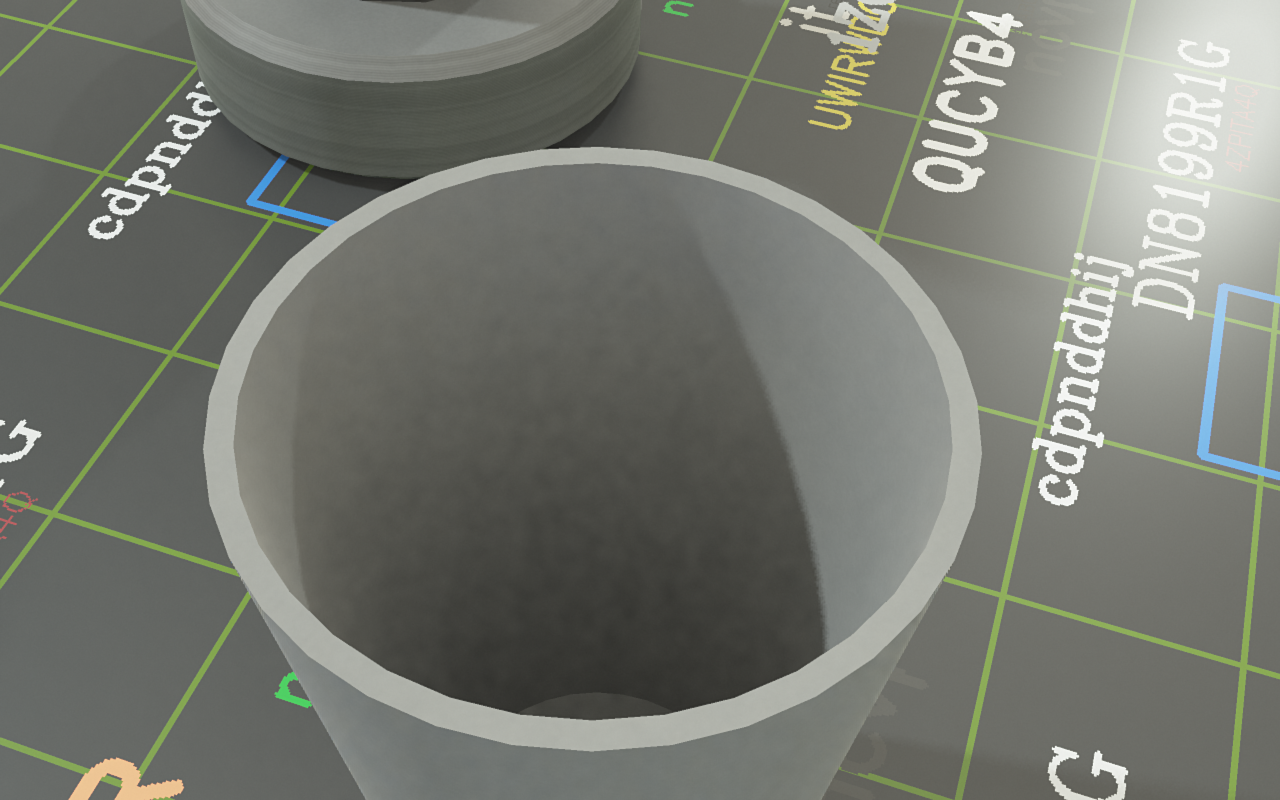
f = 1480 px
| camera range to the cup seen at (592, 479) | 8.6 inches |
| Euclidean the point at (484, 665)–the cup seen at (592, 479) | 1.6 inches |
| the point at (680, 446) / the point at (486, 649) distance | 2.0 inches |
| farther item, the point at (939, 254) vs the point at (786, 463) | the point at (939, 254) |
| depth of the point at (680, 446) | 8.3 inches |
